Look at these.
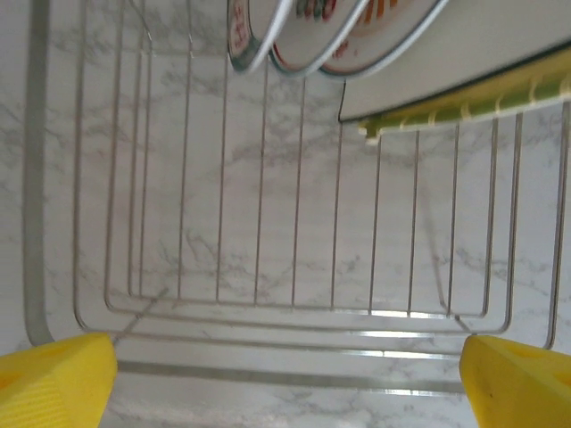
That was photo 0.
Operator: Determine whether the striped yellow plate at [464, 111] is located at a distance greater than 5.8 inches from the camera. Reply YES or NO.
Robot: YES
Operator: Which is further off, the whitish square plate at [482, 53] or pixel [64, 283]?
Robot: pixel [64, 283]
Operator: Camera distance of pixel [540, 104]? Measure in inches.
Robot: approximately 7 inches
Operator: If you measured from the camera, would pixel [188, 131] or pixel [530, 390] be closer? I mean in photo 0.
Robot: pixel [530, 390]
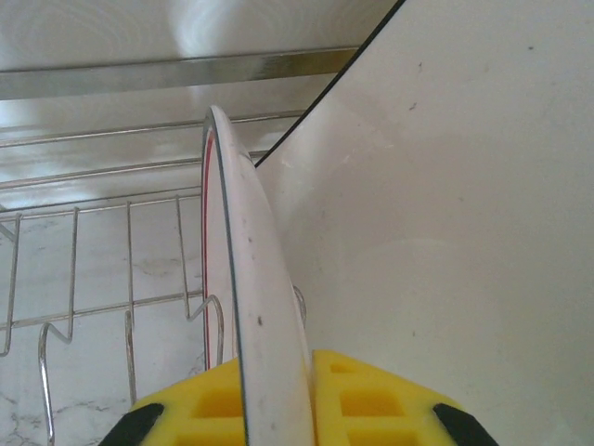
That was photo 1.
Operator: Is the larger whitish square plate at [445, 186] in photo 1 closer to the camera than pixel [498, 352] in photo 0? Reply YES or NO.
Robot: NO
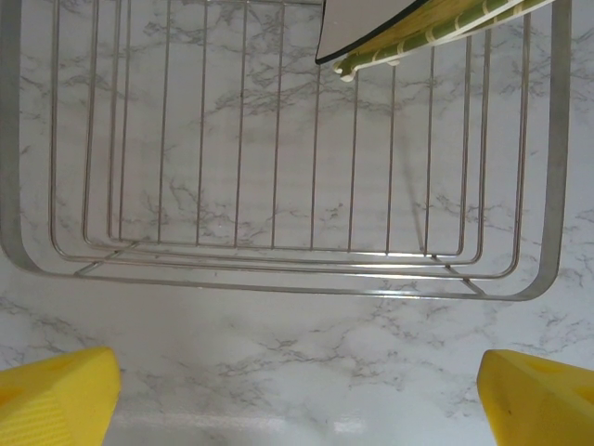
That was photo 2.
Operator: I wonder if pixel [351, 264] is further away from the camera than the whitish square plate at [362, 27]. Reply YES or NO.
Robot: YES
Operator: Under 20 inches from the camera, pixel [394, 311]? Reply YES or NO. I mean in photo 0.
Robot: YES
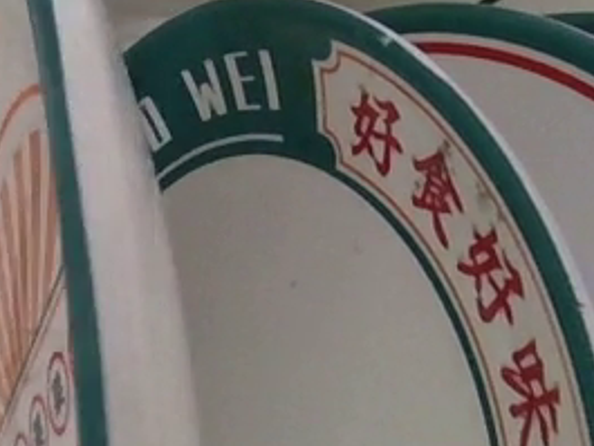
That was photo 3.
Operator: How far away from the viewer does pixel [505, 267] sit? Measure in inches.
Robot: approximately 4 inches
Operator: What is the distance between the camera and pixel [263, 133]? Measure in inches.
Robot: approximately 6 inches
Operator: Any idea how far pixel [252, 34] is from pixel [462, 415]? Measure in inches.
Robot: approximately 3 inches
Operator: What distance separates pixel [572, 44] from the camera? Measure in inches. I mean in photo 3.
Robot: approximately 6 inches
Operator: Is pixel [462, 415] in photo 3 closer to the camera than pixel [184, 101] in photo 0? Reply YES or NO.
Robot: YES
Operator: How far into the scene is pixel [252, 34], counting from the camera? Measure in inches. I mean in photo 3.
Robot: approximately 6 inches
